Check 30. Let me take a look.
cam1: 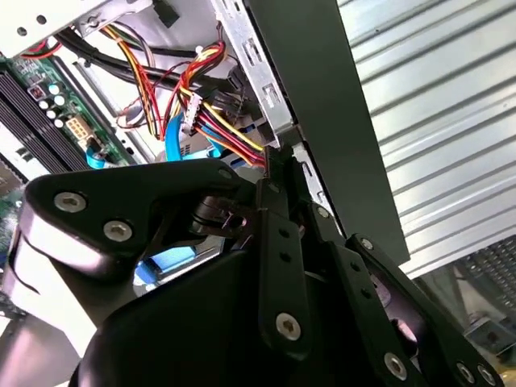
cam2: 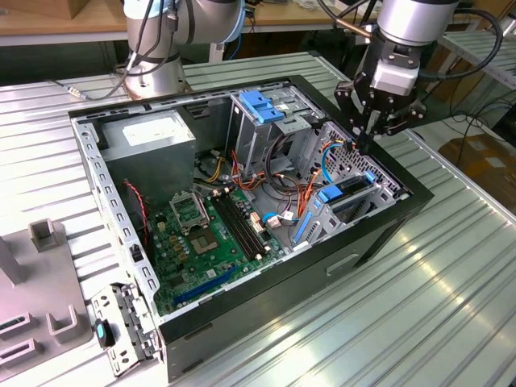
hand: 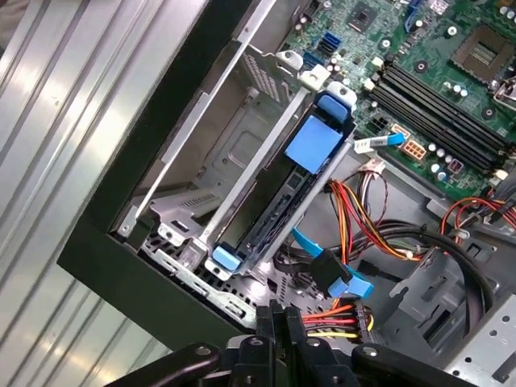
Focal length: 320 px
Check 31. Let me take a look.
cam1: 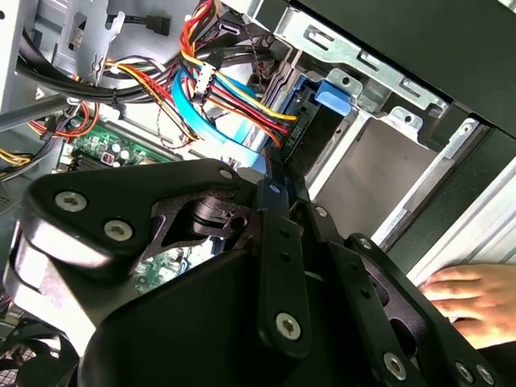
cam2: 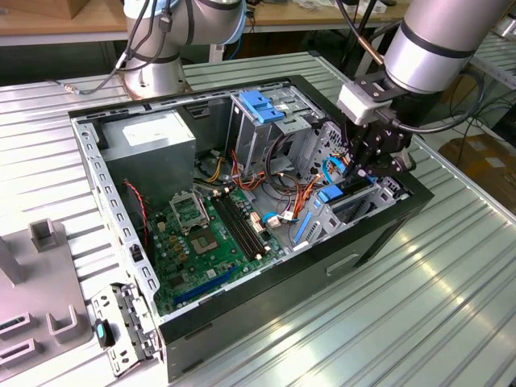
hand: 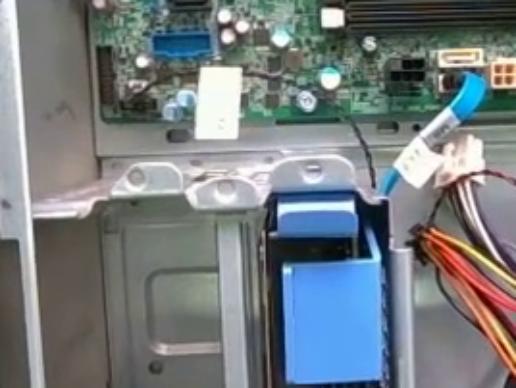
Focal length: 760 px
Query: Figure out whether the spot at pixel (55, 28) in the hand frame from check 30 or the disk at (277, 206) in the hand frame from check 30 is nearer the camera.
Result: the disk at (277, 206) in the hand frame from check 30
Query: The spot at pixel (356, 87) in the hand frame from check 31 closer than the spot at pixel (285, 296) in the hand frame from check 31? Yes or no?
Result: no
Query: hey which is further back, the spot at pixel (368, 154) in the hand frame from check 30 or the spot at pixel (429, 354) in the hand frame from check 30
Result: the spot at pixel (368, 154) in the hand frame from check 30
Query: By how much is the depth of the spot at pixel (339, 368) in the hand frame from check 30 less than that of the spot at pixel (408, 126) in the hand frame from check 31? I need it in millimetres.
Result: 215 millimeters
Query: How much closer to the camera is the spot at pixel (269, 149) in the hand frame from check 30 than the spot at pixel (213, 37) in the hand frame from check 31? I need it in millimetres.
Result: 107 millimeters
